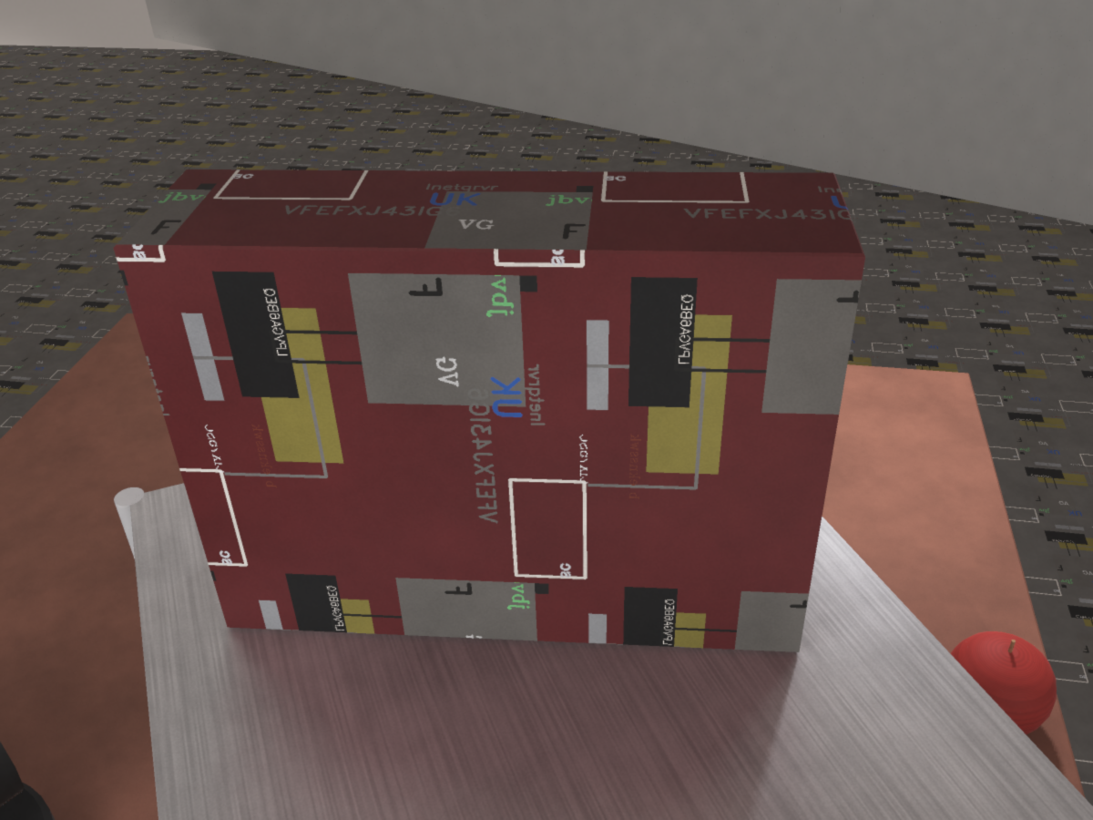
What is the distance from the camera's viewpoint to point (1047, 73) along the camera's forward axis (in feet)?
9.682

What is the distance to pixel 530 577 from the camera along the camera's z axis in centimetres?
39.3

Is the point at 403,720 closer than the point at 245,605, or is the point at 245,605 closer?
the point at 403,720

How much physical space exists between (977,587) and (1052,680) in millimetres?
148

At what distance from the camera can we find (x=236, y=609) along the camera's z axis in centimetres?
41.8

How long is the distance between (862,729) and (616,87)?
3.624 meters

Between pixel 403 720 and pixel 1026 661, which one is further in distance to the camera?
pixel 1026 661

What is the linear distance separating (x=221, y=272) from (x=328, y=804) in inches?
7.27

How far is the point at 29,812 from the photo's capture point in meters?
0.643

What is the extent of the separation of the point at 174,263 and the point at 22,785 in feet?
1.329

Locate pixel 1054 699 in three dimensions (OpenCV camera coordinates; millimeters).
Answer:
(337, 192, 683)

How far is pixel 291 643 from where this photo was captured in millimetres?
417

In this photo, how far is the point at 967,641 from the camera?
70.7 cm

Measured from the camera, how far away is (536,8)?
377.9 centimetres

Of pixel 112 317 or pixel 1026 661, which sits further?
pixel 112 317

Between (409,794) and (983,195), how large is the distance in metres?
3.296

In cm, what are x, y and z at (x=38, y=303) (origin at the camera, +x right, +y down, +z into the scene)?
(-141.9, -29.7, 287.7)

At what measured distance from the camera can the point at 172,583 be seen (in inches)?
17.60

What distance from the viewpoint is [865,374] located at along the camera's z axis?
3.533 ft

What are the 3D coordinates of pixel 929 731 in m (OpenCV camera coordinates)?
(0.139, 0.117, 0.374)

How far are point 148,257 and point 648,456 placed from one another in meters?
0.176

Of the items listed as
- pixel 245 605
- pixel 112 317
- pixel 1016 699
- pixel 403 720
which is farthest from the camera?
pixel 112 317

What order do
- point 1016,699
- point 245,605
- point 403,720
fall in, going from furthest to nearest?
point 1016,699
point 245,605
point 403,720
